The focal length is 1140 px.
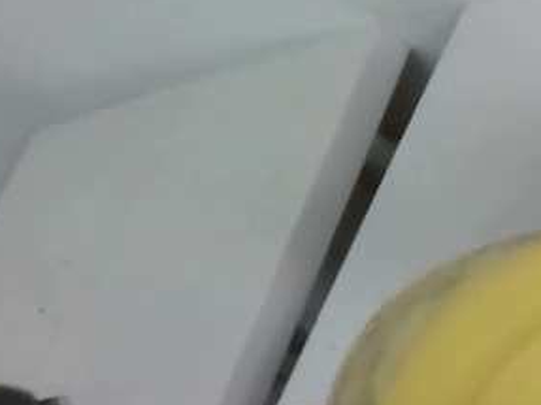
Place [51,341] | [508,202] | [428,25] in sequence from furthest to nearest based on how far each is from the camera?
[51,341] > [428,25] > [508,202]

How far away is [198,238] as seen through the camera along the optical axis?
2.969 ft

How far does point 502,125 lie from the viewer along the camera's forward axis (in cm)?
68.7

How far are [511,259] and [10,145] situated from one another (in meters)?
1.39

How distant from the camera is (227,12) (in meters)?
0.93

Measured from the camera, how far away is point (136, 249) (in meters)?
0.97

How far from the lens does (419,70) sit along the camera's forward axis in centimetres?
88.4

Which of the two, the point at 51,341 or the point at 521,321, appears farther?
the point at 51,341

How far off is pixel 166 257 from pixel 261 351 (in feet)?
0.56

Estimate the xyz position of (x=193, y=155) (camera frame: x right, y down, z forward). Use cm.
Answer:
(-6.8, -4.1, 99.7)

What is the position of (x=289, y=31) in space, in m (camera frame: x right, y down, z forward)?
(0.015, -0.138, 0.921)

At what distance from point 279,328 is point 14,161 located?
746mm

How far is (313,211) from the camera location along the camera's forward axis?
0.82 meters

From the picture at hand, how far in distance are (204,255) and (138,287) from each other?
0.08 metres

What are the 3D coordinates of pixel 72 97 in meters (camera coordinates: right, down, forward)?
(-0.216, -0.115, 1.235)

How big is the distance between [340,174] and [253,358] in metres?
0.16

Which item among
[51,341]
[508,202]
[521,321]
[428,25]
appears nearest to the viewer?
[521,321]

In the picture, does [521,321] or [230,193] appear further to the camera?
[230,193]

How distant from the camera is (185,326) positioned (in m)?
0.84

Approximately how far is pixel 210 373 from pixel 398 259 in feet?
0.57

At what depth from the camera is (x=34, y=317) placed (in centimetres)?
105.4

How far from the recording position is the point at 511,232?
2.059 ft
